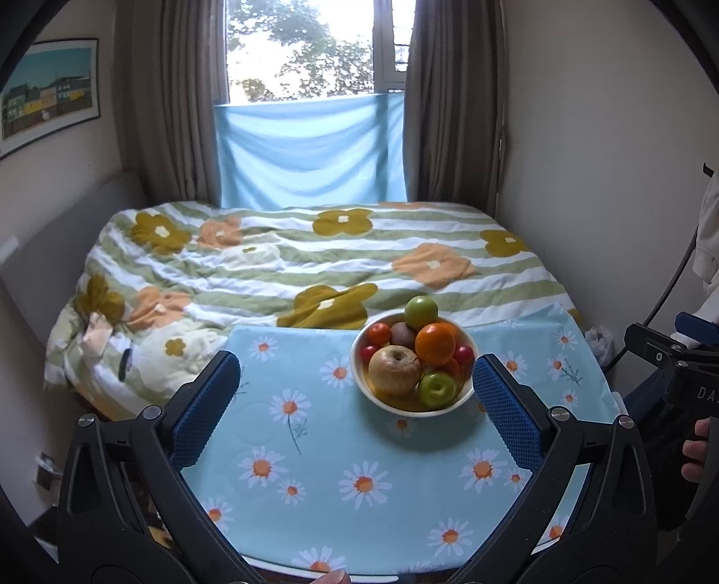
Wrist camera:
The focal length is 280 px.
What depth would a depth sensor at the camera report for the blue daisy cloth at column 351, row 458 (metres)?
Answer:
Depth: 0.296 metres.
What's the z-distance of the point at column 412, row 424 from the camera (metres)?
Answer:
Roughly 0.334 metres.
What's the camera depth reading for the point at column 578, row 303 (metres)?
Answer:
0.849 metres.
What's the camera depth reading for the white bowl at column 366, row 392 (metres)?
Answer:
0.344 metres, roughly.
